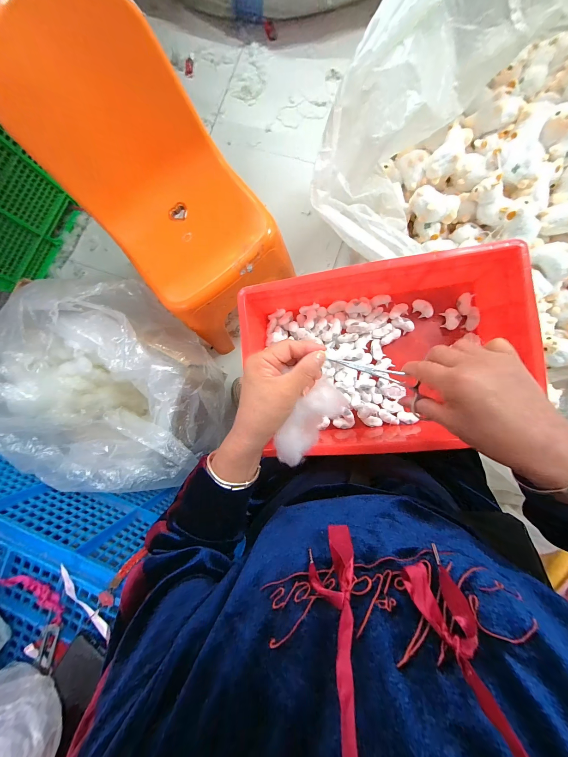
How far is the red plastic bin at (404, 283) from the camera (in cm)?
37.4
